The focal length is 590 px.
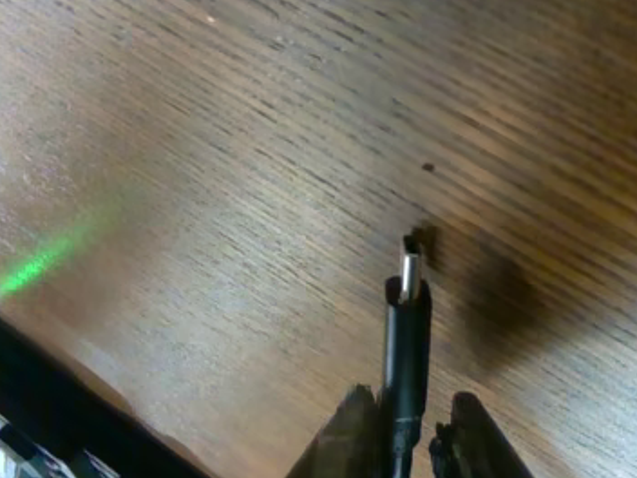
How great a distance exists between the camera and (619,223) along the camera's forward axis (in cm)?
6.1

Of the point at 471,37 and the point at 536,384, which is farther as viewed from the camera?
the point at 536,384

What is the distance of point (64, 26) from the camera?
106mm

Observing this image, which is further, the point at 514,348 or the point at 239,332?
the point at 239,332

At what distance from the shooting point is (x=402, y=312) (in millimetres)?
86

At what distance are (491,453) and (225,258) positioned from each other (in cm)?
7.2

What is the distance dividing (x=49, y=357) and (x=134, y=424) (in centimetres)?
5.4

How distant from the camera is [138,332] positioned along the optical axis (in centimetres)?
19.6

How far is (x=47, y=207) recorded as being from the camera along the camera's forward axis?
17.0 centimetres

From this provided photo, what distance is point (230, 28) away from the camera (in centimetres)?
8.0

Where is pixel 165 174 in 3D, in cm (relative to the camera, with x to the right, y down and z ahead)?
(-2.9, -1.2, 11.8)

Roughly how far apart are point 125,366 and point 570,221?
0.200 meters

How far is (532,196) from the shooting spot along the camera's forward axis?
0.066 metres

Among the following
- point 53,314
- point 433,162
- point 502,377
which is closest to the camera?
point 433,162

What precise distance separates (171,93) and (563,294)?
6.9 centimetres

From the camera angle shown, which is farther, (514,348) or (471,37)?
(514,348)

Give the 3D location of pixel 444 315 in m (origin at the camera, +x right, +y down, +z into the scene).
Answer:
(0.020, 0.012, 0.092)

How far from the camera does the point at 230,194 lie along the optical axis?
10.8 cm

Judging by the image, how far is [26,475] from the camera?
0.322 meters

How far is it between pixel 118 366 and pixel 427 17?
0.688 ft

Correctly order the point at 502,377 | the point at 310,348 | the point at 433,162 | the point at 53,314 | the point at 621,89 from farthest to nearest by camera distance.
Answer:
the point at 53,314, the point at 310,348, the point at 502,377, the point at 433,162, the point at 621,89

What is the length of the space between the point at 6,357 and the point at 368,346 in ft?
0.876

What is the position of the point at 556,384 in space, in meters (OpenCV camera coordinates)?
(0.036, 0.022, 0.086)
